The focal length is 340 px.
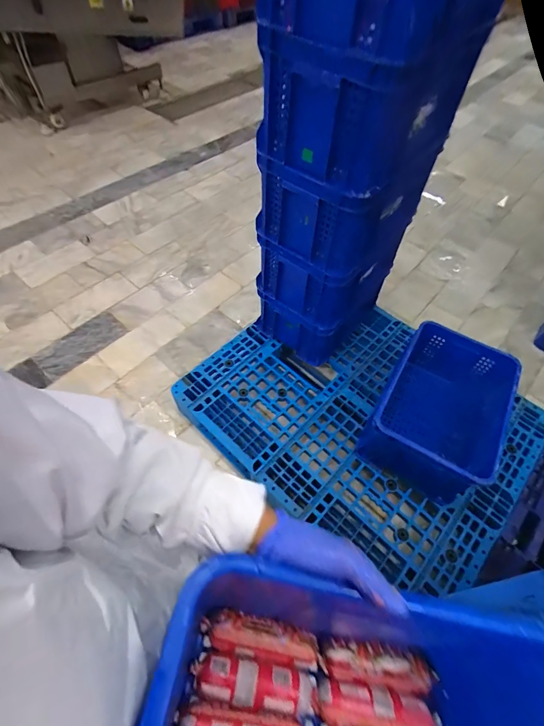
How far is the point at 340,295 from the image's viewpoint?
1083 mm

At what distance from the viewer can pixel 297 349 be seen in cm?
141.9

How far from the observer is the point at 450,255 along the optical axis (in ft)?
6.74

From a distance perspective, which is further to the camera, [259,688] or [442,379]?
[442,379]

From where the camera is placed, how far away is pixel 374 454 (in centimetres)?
117.5

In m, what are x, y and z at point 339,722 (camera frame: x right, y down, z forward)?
(0.077, 0.408, 0.386)

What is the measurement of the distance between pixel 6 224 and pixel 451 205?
285.5cm

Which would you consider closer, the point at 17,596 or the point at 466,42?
the point at 17,596

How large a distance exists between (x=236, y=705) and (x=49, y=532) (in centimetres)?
33.7

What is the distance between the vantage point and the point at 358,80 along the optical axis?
0.64 meters

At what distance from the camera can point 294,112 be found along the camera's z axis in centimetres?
79.4

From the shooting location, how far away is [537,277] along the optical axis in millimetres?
1900

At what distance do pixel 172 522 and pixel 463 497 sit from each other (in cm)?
111.6

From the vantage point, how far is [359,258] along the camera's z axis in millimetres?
989

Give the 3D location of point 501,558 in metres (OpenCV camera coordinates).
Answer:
(0.696, 0.593, 1.036)

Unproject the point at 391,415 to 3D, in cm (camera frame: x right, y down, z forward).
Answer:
(46.0, 20.1, 130.7)

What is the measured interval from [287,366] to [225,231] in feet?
3.90

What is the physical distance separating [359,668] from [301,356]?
1073 mm

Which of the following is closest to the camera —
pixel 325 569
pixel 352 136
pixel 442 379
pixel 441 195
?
pixel 325 569

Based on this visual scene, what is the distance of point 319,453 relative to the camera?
1.22m

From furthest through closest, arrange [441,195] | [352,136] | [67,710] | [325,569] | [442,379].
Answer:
[441,195] > [442,379] > [352,136] > [325,569] > [67,710]

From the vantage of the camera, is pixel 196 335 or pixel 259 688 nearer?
pixel 259 688

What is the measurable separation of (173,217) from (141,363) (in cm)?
106.5
